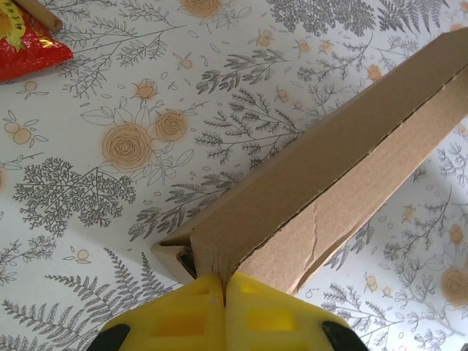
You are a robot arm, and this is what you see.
Given the gripper's current pointing direction, how far ahead of the fingertips is the paper box @ (344, 201), in cm? Answer: Estimated 4.2 cm.
How far must the arm move sideways so the gripper is aligned with the paper box @ (344, 201), in cm? Answer: 5.0 cm to the right, approximately.
